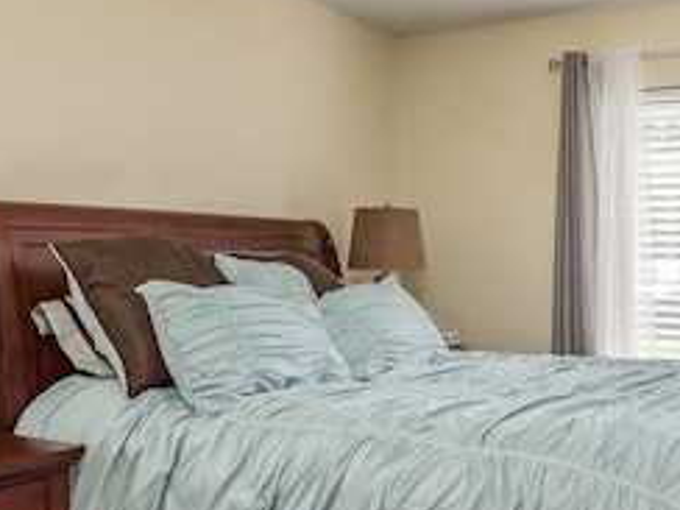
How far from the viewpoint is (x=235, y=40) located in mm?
4040

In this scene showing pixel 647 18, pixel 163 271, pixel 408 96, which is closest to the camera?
pixel 163 271

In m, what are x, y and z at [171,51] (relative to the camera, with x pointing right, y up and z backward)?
(-0.67, 0.85, -3.74)

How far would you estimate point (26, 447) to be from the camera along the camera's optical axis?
8.28 ft

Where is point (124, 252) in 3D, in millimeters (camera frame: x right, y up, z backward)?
(-691, 9, -3038)

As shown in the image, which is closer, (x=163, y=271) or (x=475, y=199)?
(x=163, y=271)

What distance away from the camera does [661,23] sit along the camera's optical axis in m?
4.05

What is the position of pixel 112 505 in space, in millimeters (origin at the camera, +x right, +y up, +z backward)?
(-600, -692, -2512)

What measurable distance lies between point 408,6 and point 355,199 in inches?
41.9

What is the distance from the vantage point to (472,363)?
10.6 feet

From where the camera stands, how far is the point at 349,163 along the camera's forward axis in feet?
15.4

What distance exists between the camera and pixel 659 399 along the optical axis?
2.31 metres

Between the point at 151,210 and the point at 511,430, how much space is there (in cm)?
199

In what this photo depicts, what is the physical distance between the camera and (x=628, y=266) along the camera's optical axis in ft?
13.5

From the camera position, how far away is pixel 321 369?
2.84 meters

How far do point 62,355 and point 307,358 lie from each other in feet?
2.75

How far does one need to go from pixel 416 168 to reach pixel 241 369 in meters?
2.61

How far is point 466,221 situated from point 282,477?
2810 mm

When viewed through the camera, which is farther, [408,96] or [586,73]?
[408,96]

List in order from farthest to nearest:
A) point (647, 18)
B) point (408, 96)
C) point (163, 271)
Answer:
point (408, 96) > point (647, 18) > point (163, 271)

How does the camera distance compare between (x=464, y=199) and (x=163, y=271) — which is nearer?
(x=163, y=271)

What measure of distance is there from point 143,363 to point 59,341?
1.28 feet

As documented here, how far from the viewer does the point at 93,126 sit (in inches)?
135
